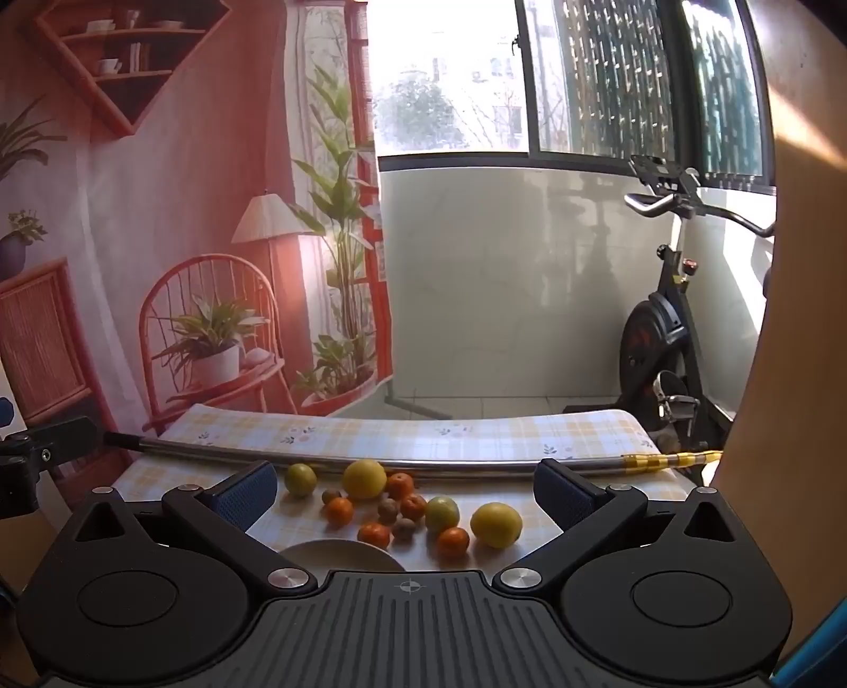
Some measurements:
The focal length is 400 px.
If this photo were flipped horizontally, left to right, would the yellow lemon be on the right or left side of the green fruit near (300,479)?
Left.
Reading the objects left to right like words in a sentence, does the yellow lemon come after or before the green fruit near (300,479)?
After.
